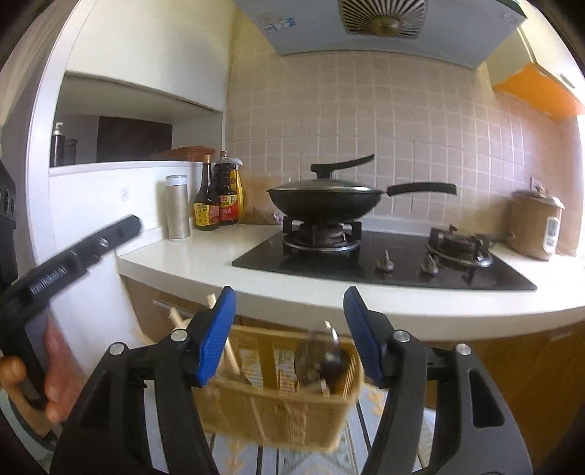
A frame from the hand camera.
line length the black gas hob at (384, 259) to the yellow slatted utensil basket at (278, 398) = 13.7 in
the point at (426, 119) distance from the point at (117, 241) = 37.7 in
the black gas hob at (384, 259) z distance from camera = 16.4 in
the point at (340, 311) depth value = 12.3 in
